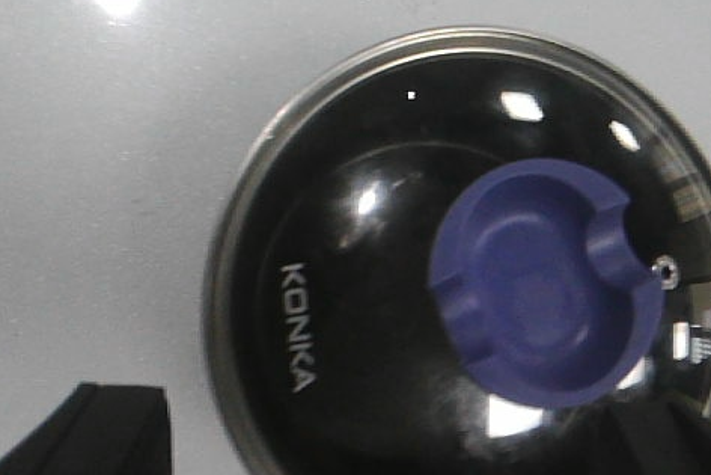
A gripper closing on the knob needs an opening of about five centimetres.
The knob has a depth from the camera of nineteen centimetres.
